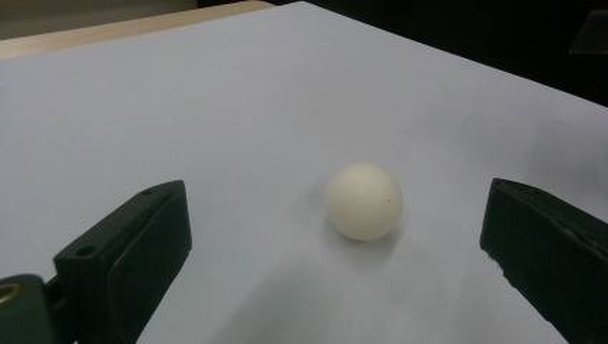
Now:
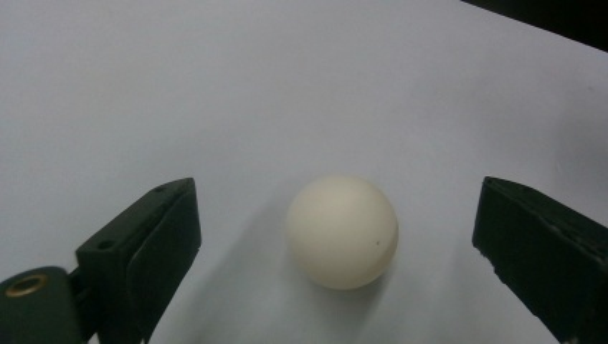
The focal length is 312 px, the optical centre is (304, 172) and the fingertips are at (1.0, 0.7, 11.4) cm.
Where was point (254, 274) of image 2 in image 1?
[296, 234]
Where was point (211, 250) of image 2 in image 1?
[256, 223]
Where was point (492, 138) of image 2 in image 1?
[478, 155]
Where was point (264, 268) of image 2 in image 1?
[304, 231]
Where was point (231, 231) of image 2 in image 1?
[277, 208]
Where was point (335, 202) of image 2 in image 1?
[360, 176]
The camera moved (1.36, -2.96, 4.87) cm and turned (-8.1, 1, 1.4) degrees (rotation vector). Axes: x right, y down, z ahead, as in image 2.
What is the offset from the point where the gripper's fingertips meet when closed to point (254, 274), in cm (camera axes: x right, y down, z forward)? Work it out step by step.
Same point in image 1: (296, 234)
Lens distortion: small
With the camera's turn undone = (296, 234) rotated by (8.1, -1, -1.4) degrees = (292, 189)
Parallax in y = 189 - 274 = -85 px
Pixels from centre = 189 - 172 = 17 px
Depth = (focal length * move down - pixels from centre * move ahead) / parallax = (312 * (-2.96) - 17 * 4.87) / (-85) = (-923.52 - 82.79) / (-85) = -1006.31 / (-85) = 11.8 cm
Right of the camera = (x - centre x) * depth / focal length = (254 - 304) * 11.8 / 312 = -1.9 cm
Down from the camera = (y - centre y) * depth / focal length = (274 - 172) * 11.8 / 312 = 3.9 cm
Offset = (right, down, depth) - fingertips = (-1.9, 3.9, 11.8) - (1.0, 0.7, 11.4) = (-2.9, 3.2, 0.4) cm
Between the fingers? no
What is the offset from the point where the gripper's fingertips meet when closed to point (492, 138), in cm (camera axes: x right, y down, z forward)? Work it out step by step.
Same point in image 1: (478, 155)
Lens distortion: small
With the camera's turn undone = (478, 155) rotated by (8.1, -1, -1.4) degrees = (473, 106)
Parallax in y = 106 - 138 = -32 px
Pixels from centre = 106 - 172 = -66 px
Depth = (focal length * move down - pixels from centre * move ahead) / parallax = (312 * (-2.96) - (-66) * 4.87) / (-32) = (-923.52 - (-321.42)) / (-32) = -602.1 / (-32) = 18.8 cm
Right of the camera = (x - centre x) * depth / focal length = (492 - 304) * 18.8 / 312 = 11.3 cm
Down from the camera = (y - centre y) * depth / focal length = (138 - 172) * 18.8 / 312 = -2.0 cm
Offset = (right, down, depth) - fingertips = (11.3, -2.0, 18.8) - (1.0, 0.7, 11.4) = (10.3, -2.7, 7.4) cm
Between the fingers? no
